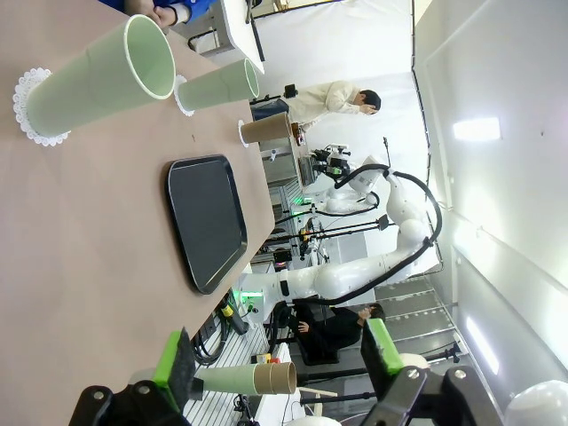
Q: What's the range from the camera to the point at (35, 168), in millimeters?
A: It's 263 mm away.
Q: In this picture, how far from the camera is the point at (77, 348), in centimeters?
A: Looks like 27.6 cm.
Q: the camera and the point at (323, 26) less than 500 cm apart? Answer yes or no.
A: Yes.
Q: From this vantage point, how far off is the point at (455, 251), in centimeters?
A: About 400.3 cm from the camera.
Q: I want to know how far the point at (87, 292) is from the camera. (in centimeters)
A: 31.5 cm or so.
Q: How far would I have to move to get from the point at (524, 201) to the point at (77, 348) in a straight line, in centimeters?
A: About 322.1 cm.
